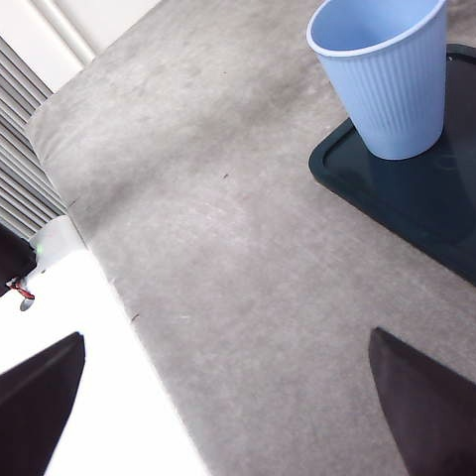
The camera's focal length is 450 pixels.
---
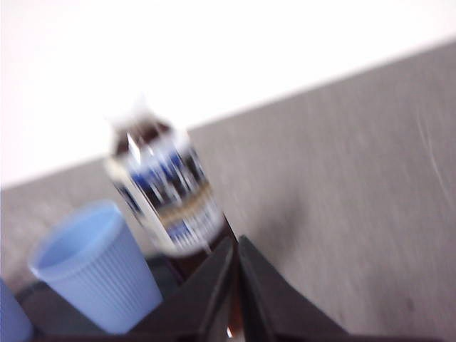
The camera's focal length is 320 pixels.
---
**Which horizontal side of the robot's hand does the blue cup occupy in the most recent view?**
left

